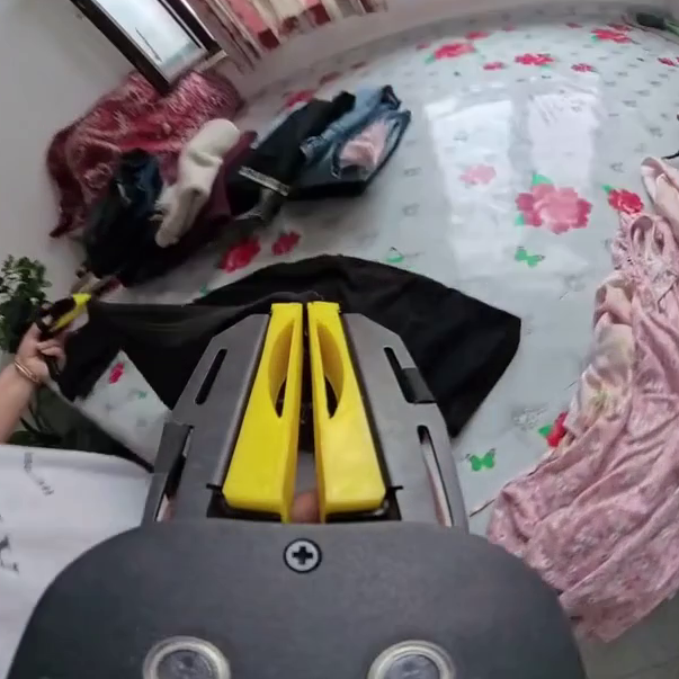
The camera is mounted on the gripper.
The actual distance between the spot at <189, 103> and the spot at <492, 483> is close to two hundred thirteen centimetres.
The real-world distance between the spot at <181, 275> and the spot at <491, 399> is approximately ninety-five centimetres.
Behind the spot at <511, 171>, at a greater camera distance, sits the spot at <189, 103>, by seventy-eight centimetres.
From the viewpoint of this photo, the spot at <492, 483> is thirty-eight centimetres away.
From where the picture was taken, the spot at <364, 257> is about sixty-five centimetres away.
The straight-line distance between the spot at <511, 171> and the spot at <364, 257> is thirty-nine centimetres.
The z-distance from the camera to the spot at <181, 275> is ninety-five centimetres.
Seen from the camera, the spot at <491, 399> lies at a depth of forty-three centimetres.
